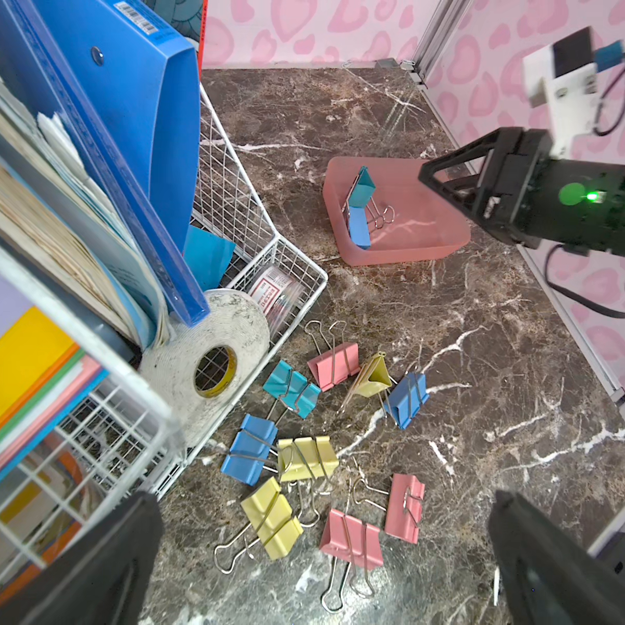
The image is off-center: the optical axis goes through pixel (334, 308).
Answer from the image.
**What are the coordinates, in mm, of the pink clip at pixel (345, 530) in a camera-centered frame with axes x right, y down, z forward?**
(18, 181, 308)

**What is the 3D position of the tape roll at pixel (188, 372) relative to the camera, given as x, y, z in mm with axes x right, y down, z forward?**
(-100, 42, 257)

